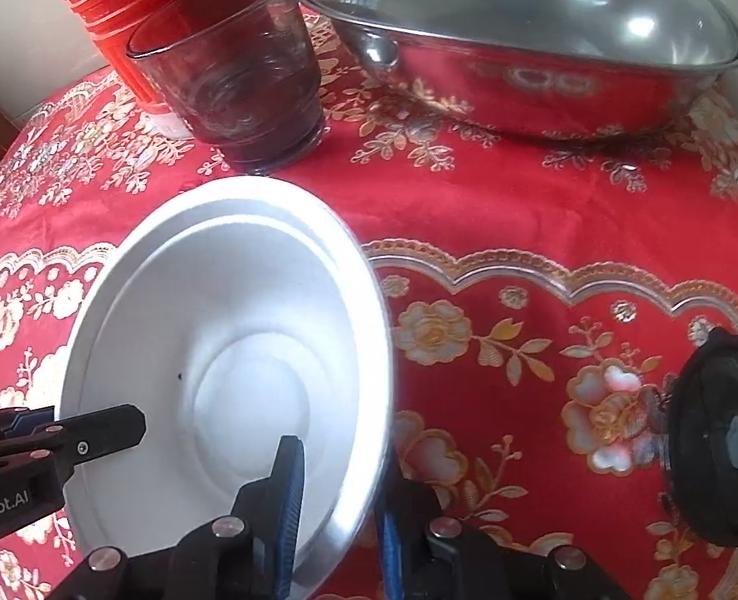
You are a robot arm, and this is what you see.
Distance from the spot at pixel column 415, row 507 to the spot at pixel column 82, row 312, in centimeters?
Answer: About 15.0cm
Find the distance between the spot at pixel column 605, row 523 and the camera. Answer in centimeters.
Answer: About 11.9cm
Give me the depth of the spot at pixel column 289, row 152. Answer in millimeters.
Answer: About 218mm
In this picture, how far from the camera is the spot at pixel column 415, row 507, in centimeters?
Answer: About 8.4cm
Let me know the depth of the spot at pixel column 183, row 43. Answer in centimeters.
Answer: About 13.3cm
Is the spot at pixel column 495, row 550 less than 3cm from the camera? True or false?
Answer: False
